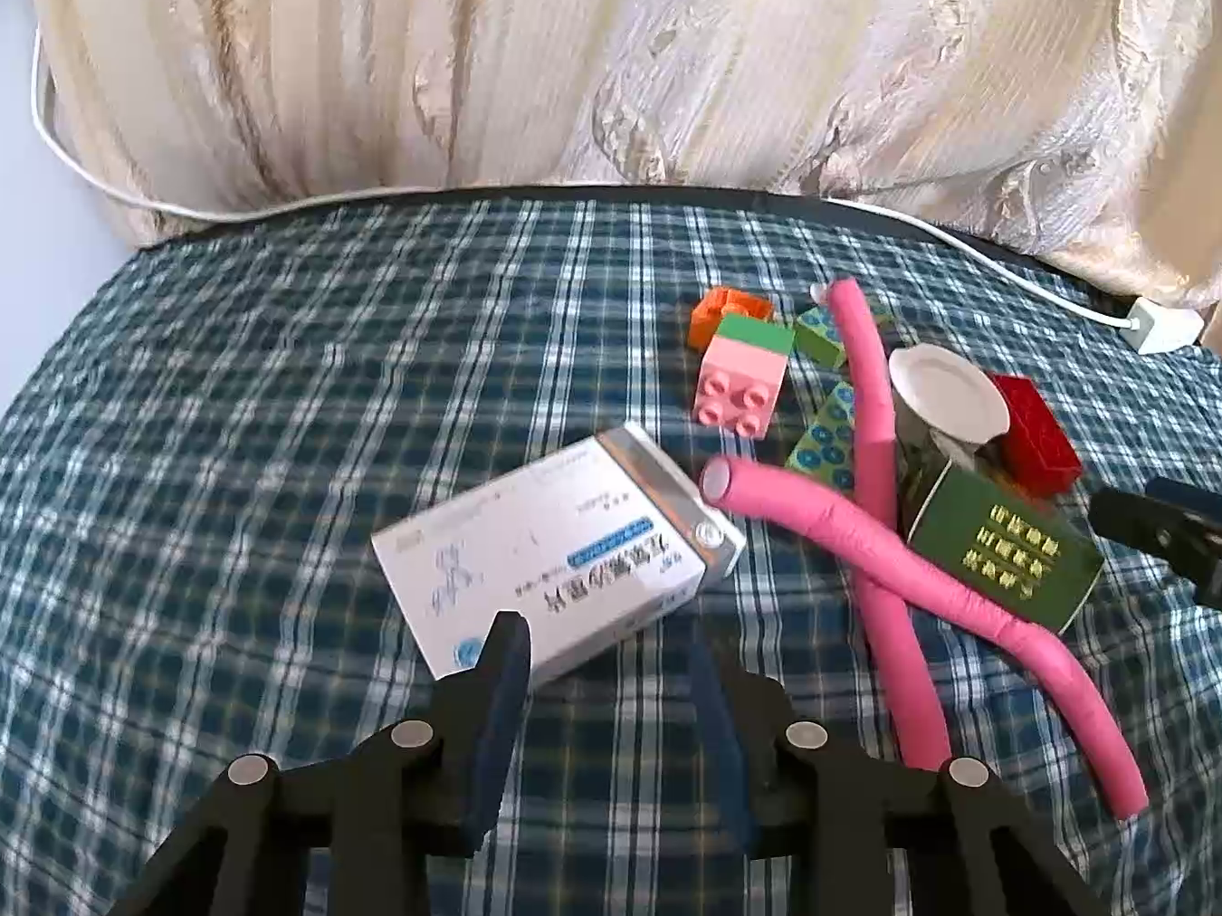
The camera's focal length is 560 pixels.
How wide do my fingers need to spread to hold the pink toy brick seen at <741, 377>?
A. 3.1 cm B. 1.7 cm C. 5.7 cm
A. 3.1 cm
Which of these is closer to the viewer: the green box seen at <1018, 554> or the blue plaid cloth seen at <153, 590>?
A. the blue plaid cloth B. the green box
B. the green box
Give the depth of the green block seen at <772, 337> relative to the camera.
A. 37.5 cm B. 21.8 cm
B. 21.8 cm
